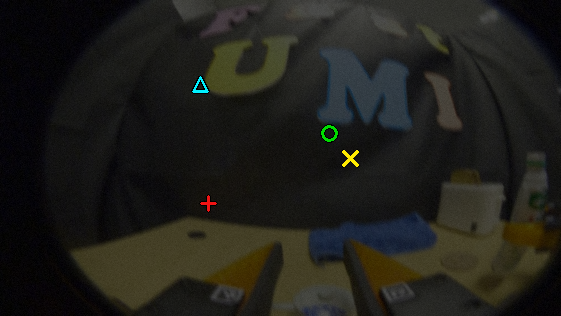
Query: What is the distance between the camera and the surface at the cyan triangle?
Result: 627 millimetres.
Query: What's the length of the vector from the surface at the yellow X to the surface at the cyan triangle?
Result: 667 millimetres.
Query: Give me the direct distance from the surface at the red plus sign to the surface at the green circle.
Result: 535 millimetres.
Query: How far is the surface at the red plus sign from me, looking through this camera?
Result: 645 millimetres.
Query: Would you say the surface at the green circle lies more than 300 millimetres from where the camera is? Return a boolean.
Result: True
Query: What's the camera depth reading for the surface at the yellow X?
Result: 603 millimetres.
